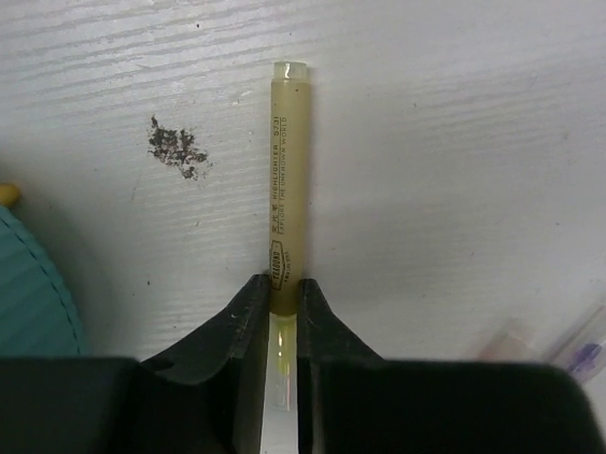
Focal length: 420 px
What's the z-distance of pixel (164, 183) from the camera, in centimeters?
Estimated at 13.8cm.

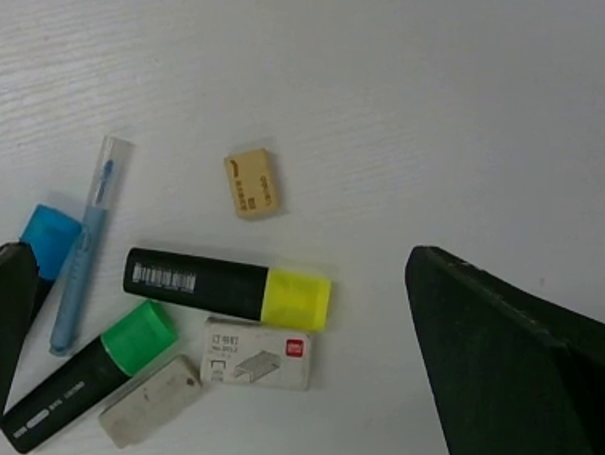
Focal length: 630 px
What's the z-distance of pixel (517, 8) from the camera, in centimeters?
Estimated at 33.3cm.

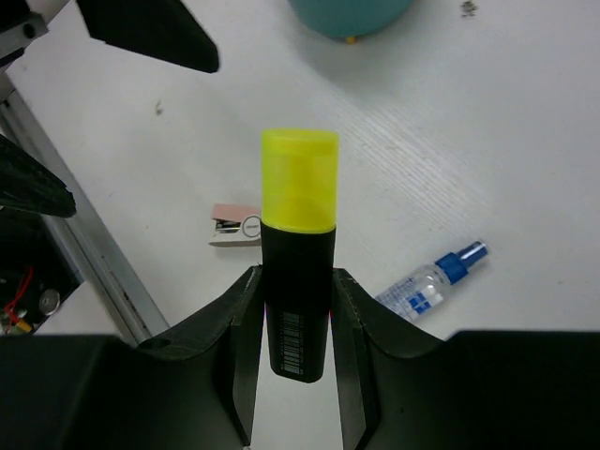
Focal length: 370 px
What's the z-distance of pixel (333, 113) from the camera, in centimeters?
Estimated at 37.6cm.

